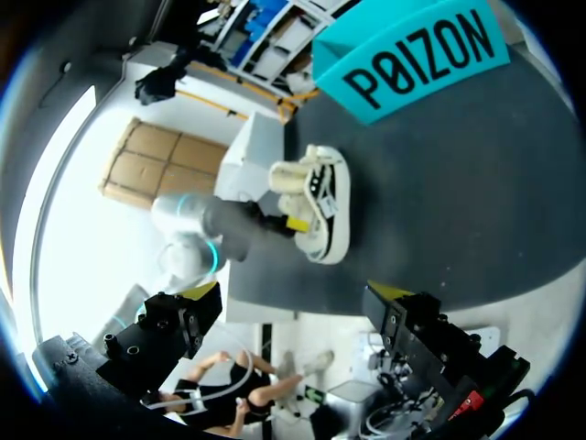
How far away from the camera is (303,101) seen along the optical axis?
7.492ft

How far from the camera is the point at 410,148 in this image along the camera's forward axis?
27.2 centimetres

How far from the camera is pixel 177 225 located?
0.377 metres

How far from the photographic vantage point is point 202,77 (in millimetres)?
1668

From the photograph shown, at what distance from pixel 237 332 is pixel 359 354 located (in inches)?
47.42

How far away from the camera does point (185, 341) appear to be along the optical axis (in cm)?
6.4

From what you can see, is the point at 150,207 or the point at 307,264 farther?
the point at 150,207

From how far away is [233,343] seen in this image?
146.7 centimetres

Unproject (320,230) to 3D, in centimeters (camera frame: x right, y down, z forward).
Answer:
(4.6, 2.3, 34.1)

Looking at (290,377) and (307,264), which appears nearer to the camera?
(307,264)

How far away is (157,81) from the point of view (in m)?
0.995

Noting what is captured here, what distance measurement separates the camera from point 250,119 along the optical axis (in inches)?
27.36

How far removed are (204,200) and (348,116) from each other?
39.1cm

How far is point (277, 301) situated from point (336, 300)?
0.665ft

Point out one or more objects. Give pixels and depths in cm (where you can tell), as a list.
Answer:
- shoe (325, 196): 34.6 cm
- teal shoebox (412, 55)

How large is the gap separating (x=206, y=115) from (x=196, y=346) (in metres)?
2.388

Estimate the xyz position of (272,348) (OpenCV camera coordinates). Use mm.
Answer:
(-212, 1316, 1615)

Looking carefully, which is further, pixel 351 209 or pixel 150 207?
pixel 150 207
